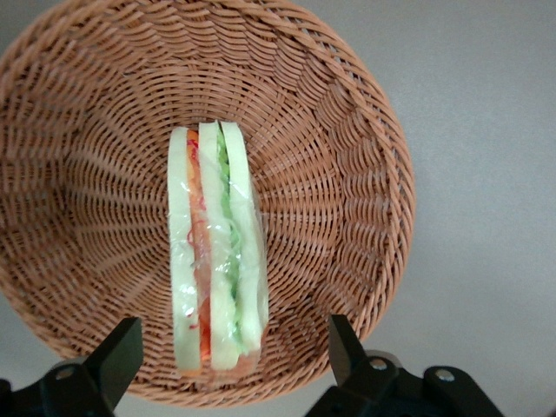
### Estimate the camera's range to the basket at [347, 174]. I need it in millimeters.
about 246 mm

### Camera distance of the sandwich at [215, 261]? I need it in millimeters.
about 173 mm

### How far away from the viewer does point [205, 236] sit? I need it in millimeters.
about 177 mm

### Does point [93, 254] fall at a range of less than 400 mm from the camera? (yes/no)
yes

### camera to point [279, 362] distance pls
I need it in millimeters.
about 257 mm

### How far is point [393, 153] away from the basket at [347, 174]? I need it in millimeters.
about 44 mm

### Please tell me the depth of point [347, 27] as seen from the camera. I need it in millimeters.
about 238 mm

